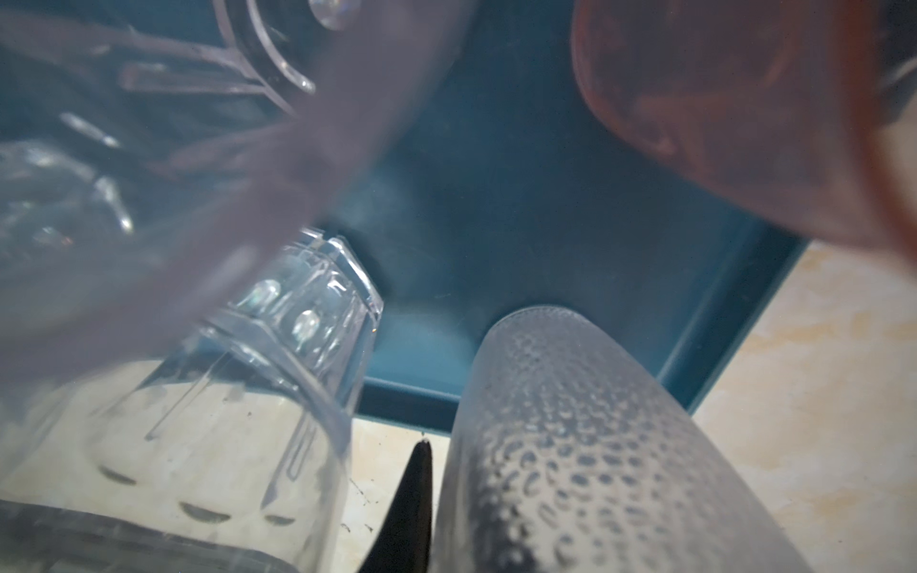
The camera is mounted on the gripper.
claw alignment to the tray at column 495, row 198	0.02 metres to the right / 0.06 metres up
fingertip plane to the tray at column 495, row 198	0.04 metres
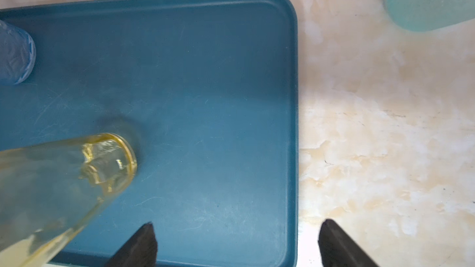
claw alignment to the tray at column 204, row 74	0.03 metres to the left / 0.01 metres up
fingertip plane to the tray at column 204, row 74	0.16 metres
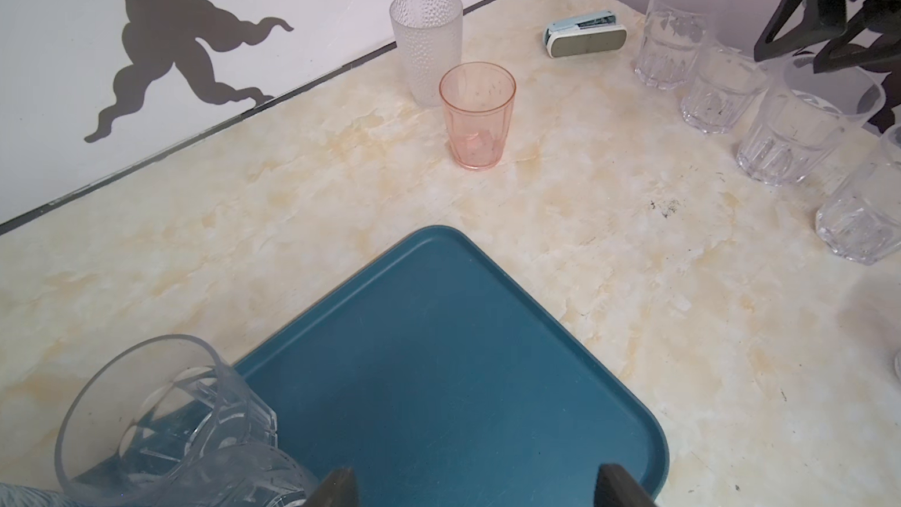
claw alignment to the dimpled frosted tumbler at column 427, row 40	0.04 metres to the left / 0.10 metres up
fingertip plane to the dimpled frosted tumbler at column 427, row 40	0.39 metres
